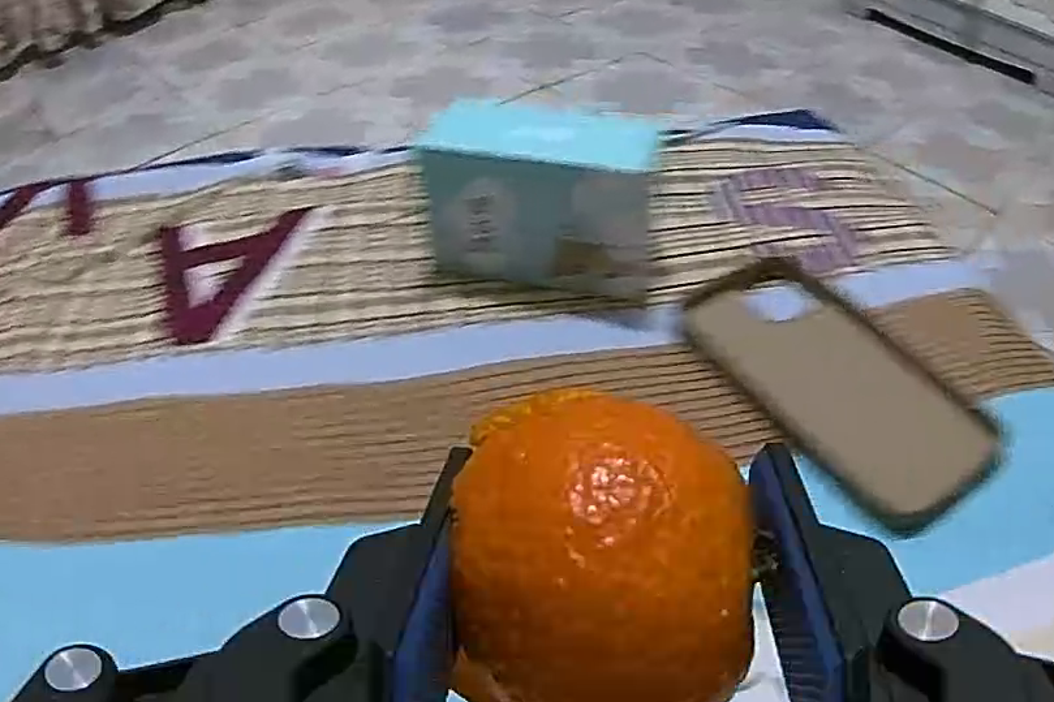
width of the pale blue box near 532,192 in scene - 10 centimeters
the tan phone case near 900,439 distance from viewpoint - 31 centimeters
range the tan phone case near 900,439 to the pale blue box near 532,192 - 19 centimeters
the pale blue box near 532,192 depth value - 35 centimeters
